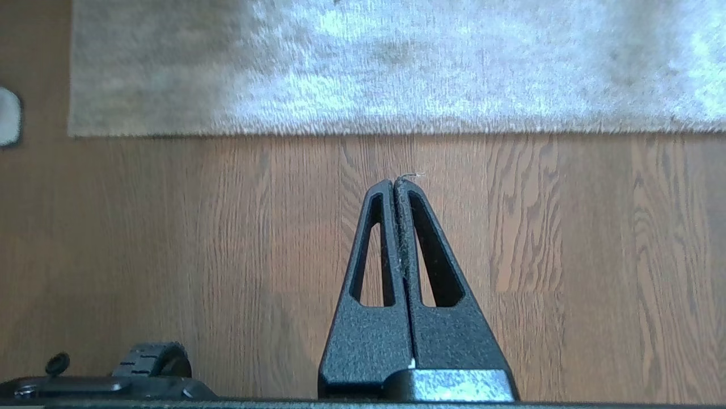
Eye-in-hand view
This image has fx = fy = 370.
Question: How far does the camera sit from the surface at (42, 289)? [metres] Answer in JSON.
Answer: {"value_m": 0.622}

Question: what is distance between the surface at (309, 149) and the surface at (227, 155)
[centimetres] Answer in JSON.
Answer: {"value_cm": 14.3}

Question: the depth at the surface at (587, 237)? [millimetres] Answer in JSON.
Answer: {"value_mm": 611}

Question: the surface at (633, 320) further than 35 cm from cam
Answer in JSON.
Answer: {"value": true}

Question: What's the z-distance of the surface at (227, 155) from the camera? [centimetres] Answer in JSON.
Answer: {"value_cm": 63.1}

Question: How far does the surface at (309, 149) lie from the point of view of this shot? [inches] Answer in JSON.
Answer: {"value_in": 24.8}

